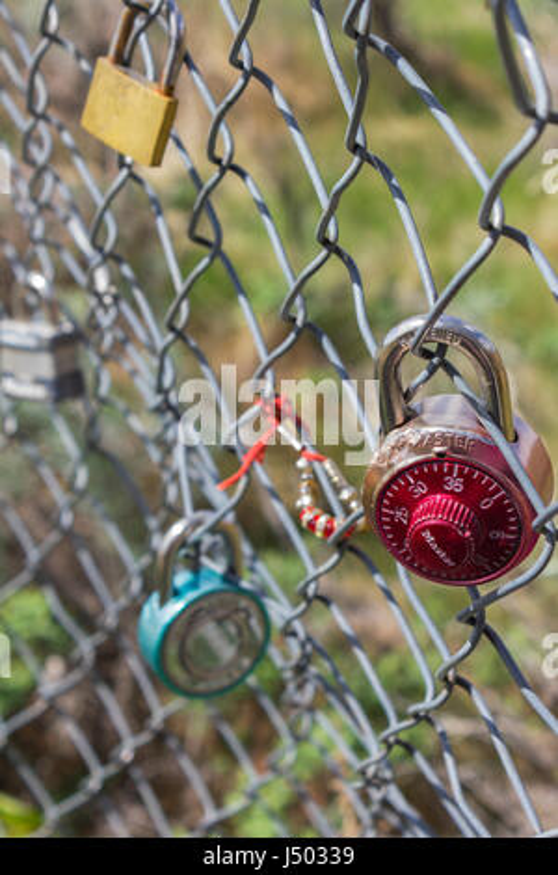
The combination dial at pixel (451, 522) vs the teal padlock at pixel (201, 619), which is nearer the lens? Answer: The combination dial.
Give me the depth of the spot at pixel (432, 334). Use millimetres. No need to be exact. Answer: Roughly 370 millimetres.
depth of the beaded string charm at pixel (311, 498)
Use millimetres. No need to be exact. Answer: Roughly 476 millimetres.
Which sits closer to the camera, the green padlock body at pixel (183, 604) or the spot at pixel (458, 483), in this frame? Answer: The spot at pixel (458, 483).
Guess how far the spot at pixel (242, 598) is from the lens. Use millimetres. No need to be exact. Answer: Roughly 507 millimetres.
I want to know how far the spot at pixel (168, 648) is from the camera. Use millimetres. No need to be exact. Answer: Roughly 507 millimetres.
